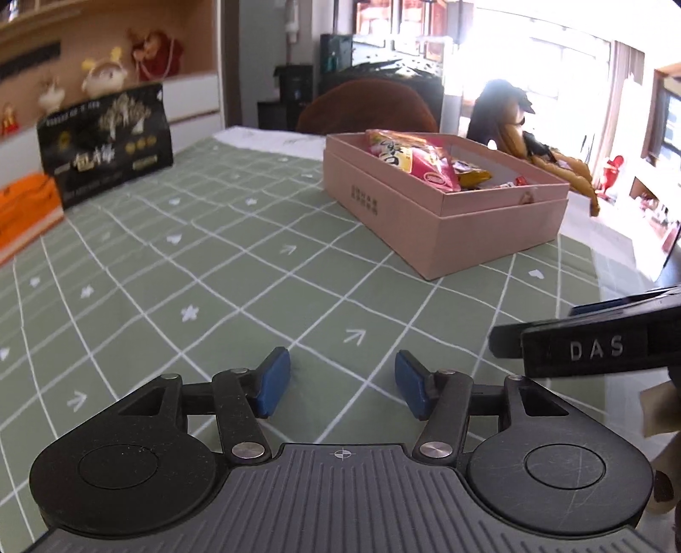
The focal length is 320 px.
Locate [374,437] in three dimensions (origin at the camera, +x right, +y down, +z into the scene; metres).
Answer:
(0.016, 0.072, 0.134)

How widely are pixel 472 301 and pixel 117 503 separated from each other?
0.223 m

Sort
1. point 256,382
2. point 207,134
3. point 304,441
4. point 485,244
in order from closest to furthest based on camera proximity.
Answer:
point 256,382 < point 304,441 < point 485,244 < point 207,134

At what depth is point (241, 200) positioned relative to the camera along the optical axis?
34.0cm

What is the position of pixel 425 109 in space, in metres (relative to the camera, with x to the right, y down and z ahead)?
(0.277, -0.557, 0.904)

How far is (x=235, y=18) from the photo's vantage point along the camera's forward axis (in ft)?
7.170

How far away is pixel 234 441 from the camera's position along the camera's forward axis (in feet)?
0.205

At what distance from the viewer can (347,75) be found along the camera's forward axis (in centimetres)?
190.9

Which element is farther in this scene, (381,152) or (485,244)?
(381,152)

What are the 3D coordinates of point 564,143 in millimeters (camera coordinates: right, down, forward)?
(3061, -1877, 3262)

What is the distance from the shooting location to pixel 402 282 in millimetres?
228

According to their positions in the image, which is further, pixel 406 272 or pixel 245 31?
pixel 245 31

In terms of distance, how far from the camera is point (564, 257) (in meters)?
0.270

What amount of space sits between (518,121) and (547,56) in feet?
9.655

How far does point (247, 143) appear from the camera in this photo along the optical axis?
56.7cm

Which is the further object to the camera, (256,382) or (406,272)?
(406,272)

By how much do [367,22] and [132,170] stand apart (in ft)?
10.336

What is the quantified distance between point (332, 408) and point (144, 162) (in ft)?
1.667

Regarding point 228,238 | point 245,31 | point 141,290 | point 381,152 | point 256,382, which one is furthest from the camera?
point 245,31

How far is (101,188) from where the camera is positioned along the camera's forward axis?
0.393 m

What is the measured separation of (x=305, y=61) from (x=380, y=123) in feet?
5.238

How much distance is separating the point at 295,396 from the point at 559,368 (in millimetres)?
122

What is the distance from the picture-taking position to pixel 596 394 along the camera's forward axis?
5.64 inches
